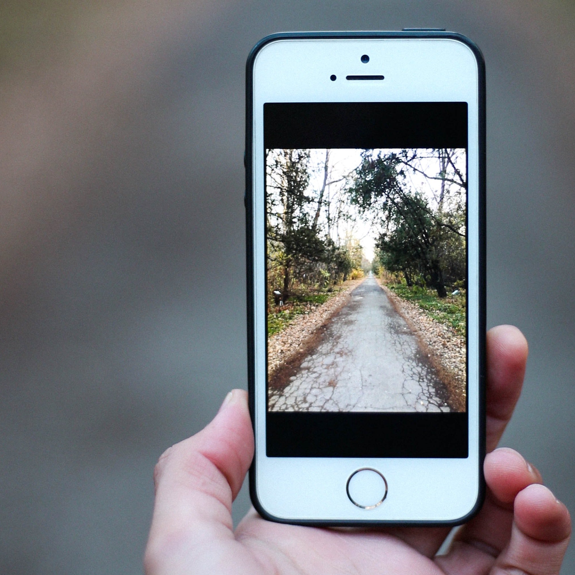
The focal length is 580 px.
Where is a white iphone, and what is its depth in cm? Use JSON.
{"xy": [365, 276], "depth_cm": 16.2}
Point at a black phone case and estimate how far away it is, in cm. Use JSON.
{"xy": [481, 256], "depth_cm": 15.0}
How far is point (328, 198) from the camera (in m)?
0.154
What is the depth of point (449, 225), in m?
0.152
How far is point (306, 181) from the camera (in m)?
0.152
